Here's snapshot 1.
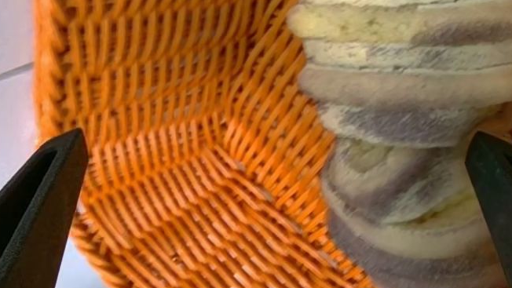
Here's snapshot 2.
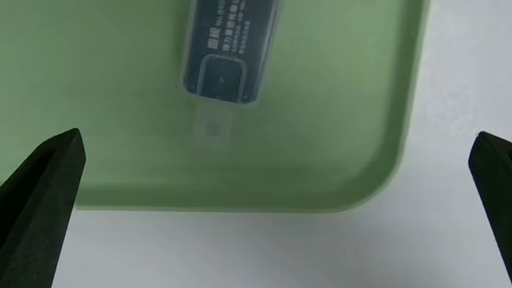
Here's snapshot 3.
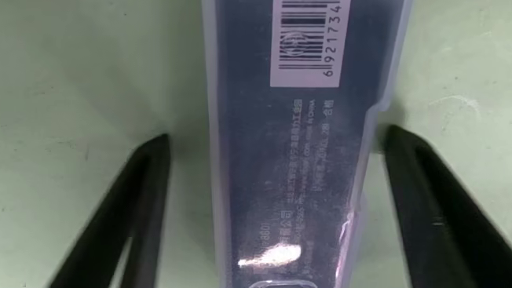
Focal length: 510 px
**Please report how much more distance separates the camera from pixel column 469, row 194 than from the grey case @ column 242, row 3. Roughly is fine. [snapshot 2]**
58 millimetres

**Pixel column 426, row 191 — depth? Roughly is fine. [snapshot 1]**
132 millimetres

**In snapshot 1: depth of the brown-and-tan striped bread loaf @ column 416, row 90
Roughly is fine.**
119 millimetres

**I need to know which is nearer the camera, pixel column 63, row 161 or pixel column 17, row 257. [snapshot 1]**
pixel column 17, row 257

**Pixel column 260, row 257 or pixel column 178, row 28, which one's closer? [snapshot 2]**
pixel column 178, row 28

